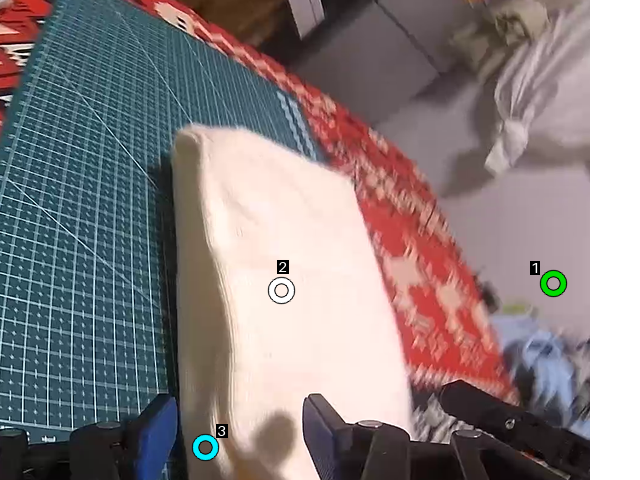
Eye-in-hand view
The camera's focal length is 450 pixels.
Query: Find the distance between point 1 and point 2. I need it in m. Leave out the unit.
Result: 1.469
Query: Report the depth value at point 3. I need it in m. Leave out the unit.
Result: 0.155
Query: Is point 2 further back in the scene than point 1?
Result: No
